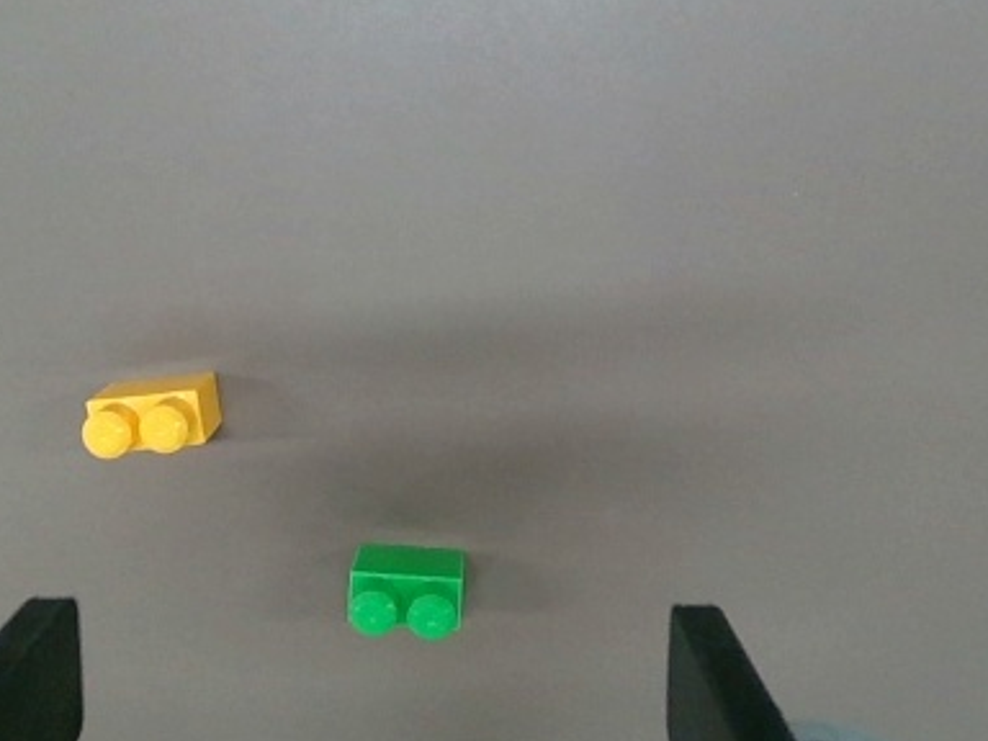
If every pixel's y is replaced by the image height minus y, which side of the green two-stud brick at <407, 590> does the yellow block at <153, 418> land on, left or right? Left
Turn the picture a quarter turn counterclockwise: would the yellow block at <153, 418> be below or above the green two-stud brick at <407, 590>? Below
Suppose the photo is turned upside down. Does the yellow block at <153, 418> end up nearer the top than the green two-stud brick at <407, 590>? No
